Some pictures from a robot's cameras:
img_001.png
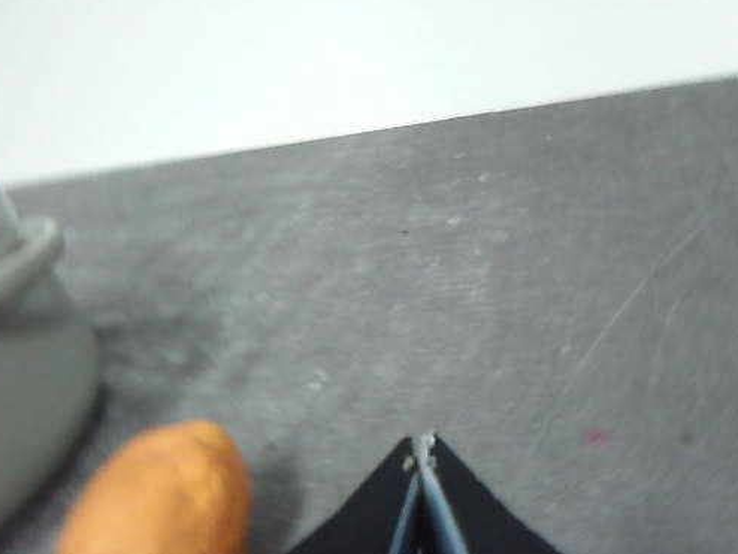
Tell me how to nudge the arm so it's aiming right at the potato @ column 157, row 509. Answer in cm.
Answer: 9.6 centimeters to the left and 8.1 centimeters down to line up with the potato @ column 157, row 509.
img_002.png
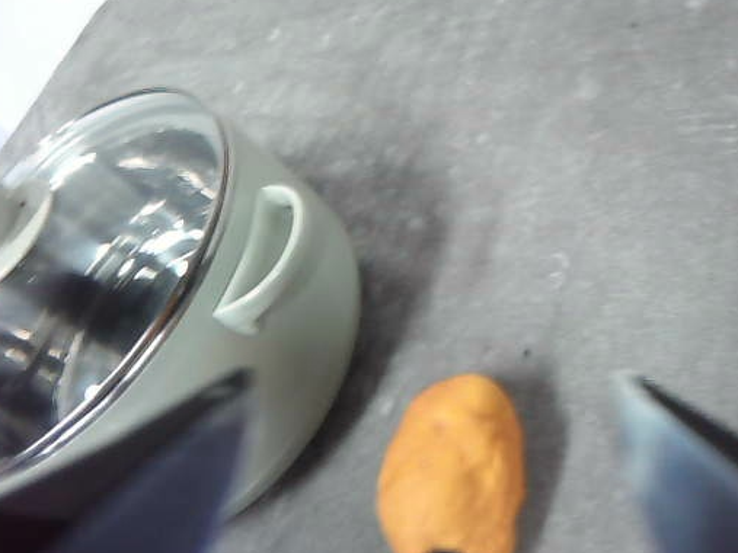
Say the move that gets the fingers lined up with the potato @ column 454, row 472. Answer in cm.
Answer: Approximately 0.9 centimeters to the right and 11.5 centimeters down.
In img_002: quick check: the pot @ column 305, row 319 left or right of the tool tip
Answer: Left, judging by the image.
